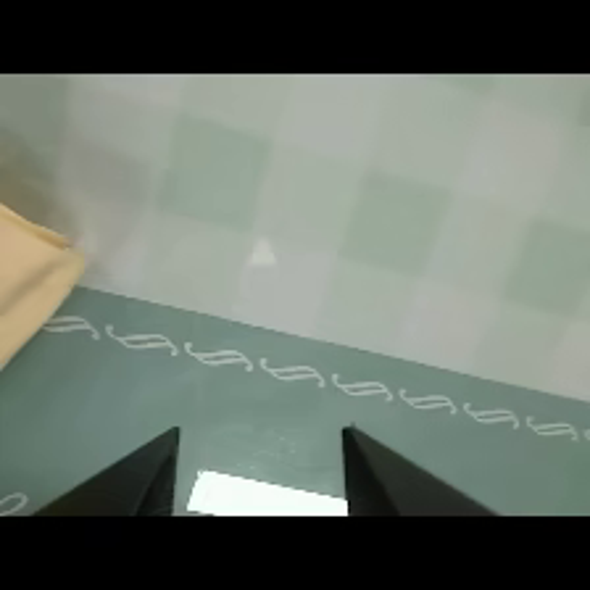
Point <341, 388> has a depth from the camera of 309 millimetres.
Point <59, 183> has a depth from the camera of 253 millimetres.
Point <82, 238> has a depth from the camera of 263 millimetres.
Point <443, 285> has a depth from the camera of 294 millimetres.
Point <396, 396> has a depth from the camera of 315 millimetres.
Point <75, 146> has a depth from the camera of 249 millimetres.
